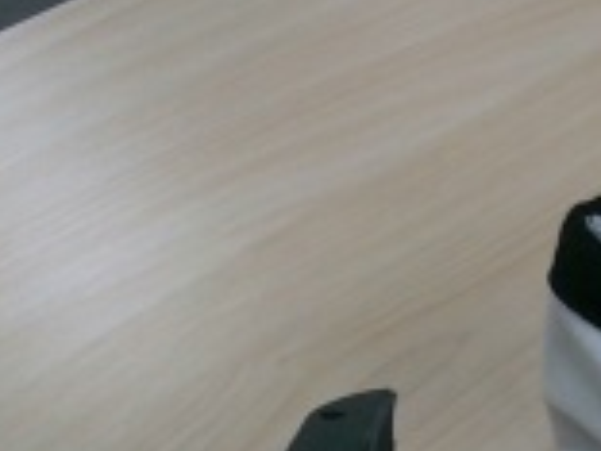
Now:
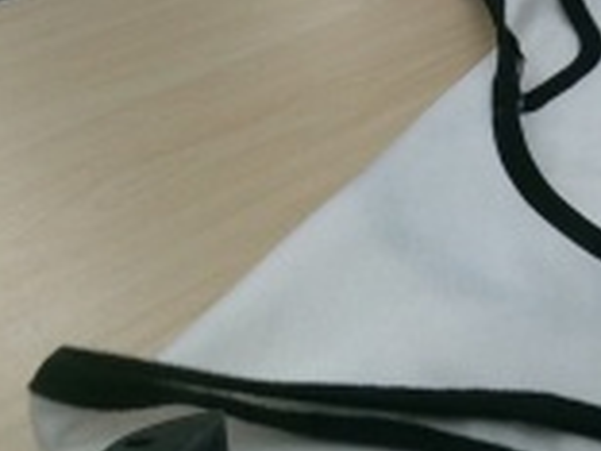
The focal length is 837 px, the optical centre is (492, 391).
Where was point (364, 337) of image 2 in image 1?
out of view
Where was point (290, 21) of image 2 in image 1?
[544, 43]
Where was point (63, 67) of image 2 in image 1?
[190, 134]
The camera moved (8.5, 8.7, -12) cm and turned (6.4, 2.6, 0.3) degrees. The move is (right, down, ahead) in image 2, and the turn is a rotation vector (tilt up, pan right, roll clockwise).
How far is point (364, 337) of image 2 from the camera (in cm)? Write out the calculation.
Same point in image 1: out of view, so can't triangulate
Estimated depth ≈ 21.4 cm
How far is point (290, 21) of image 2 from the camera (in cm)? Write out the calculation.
Same point in image 1: (544, 43)
Lens distortion: small
Without the rotation = (544, 43) rotated by (-6.4, -2.6, -0.3) degrees = (503, 149)
Shift in x = 503 - 290 = 213 px
Pixels from centre = 503 - 492 = 11 px
Depth = (focal length · move right - pixels from centre · move ahead) / shift = (837 · 8.5 - 11 · (-12)) / 213 = (7114.5 - (-132)) / 213 = 7246.5 / 213 = 34.0 cm
